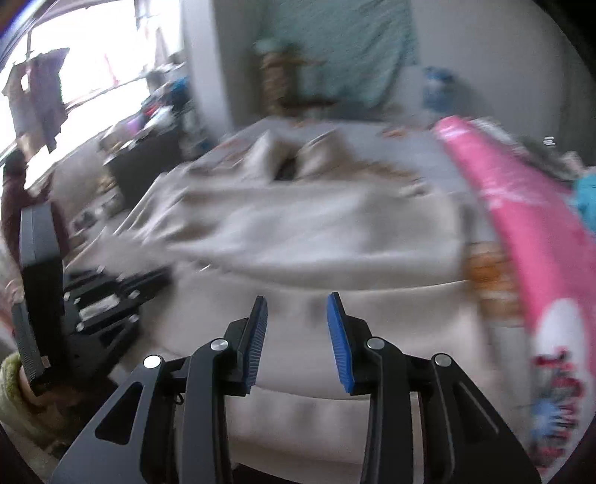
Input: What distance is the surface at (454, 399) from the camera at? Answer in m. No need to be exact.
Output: ~0.05 metres
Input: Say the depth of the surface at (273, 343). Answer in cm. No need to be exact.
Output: ~17 centimetres
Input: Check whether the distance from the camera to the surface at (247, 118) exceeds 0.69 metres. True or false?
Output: True
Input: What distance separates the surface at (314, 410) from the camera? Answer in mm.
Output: ~131 millimetres
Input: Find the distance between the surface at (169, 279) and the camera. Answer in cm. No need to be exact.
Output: ~21 centimetres
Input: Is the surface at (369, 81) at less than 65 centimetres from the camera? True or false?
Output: False
